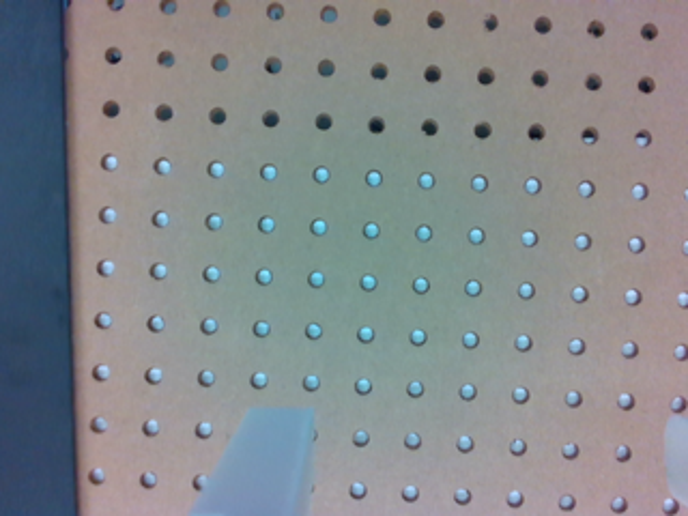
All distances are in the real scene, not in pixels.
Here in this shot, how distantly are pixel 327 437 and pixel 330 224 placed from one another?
103mm

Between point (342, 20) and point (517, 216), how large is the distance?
0.12 m

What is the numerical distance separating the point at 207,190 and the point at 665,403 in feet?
0.80

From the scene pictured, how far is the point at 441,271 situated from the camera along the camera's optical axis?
1.046 feet

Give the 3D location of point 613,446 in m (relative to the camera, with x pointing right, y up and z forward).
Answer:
(0.129, -0.091, 0.321)

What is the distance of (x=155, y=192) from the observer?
0.32m

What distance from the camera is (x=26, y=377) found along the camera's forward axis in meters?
0.32

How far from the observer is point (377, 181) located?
0.32 metres

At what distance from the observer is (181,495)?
1.060 feet

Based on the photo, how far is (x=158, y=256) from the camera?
32.0 centimetres

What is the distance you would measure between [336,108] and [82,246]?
5.48 inches

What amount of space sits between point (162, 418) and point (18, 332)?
79 mm

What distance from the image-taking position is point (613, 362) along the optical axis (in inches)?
12.59

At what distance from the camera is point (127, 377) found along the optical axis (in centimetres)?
32.2

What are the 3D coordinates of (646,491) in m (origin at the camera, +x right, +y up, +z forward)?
(0.145, -0.113, 0.322)

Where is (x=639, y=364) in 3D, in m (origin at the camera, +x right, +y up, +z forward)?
(0.141, -0.052, 0.320)

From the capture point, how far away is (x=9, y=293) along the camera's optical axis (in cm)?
31.6
